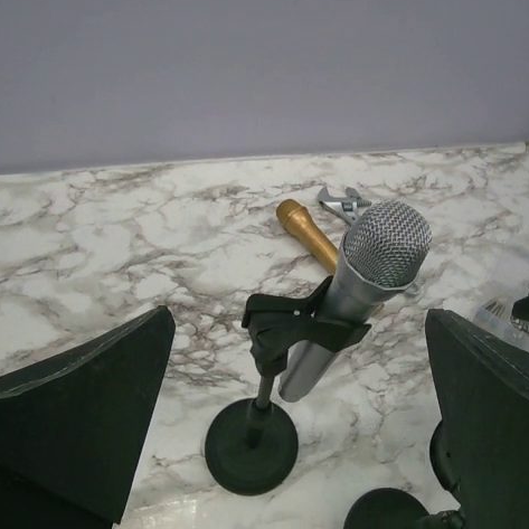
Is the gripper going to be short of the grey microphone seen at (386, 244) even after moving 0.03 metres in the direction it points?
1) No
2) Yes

2)

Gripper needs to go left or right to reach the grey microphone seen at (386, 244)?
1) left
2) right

2)

